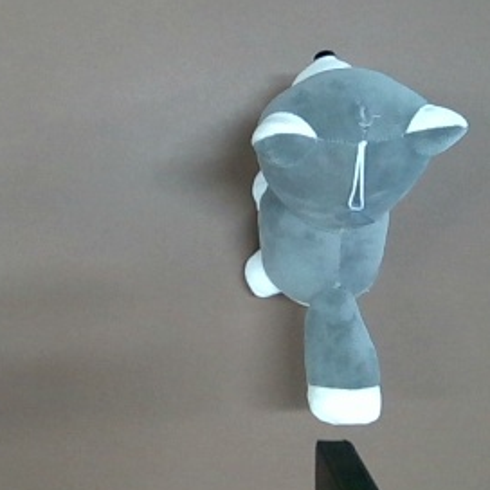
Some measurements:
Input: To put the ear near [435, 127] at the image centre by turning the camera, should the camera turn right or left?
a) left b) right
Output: b)
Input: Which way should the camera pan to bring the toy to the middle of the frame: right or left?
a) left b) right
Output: b)
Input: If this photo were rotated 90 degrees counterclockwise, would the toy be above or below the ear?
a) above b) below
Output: b)
